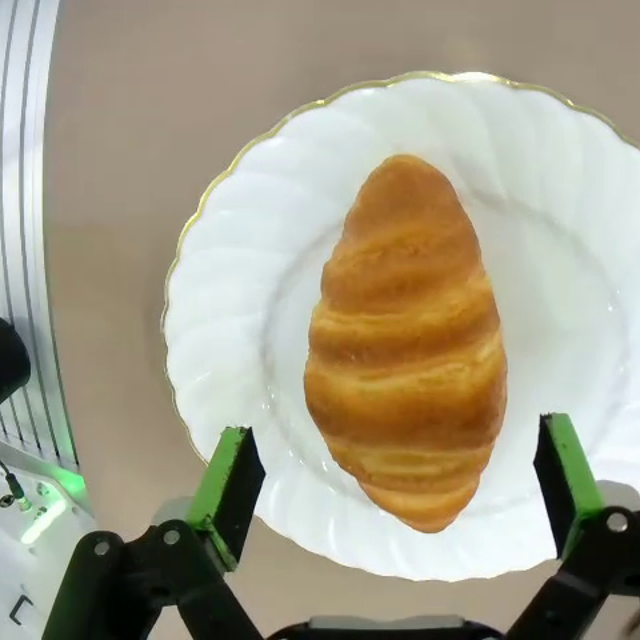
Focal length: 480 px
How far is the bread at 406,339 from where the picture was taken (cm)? 13.6
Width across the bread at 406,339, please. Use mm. 63
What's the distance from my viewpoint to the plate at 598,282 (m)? 0.157
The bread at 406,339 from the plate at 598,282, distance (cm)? 7.5
